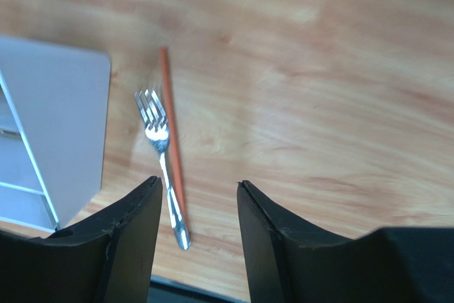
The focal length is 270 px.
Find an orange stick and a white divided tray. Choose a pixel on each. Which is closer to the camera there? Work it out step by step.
Orange stick: at (168, 104), depth ≈ 25.0 cm
White divided tray: at (32, 133), depth ≈ 15.6 cm
Comparison: 15.6 < 25.0
Closer: white divided tray
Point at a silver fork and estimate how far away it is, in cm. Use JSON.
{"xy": [148, 101], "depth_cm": 25.2}
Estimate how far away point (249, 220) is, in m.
0.11
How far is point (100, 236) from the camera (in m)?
0.07
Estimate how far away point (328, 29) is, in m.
0.22
